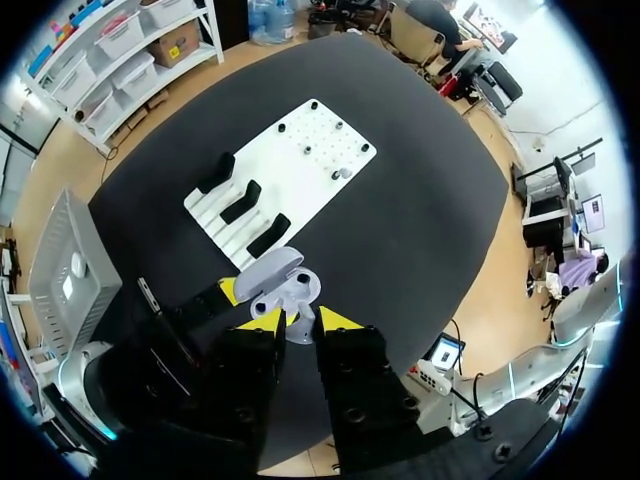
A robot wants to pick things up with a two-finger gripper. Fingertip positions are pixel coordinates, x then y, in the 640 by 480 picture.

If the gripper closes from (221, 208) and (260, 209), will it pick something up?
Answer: No

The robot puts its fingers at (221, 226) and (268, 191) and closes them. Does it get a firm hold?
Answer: Yes

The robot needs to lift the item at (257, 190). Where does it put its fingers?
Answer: [[233, 196], [253, 217]]

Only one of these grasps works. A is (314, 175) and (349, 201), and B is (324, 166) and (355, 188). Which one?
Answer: B

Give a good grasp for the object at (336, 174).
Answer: [[324, 166], [356, 187]]

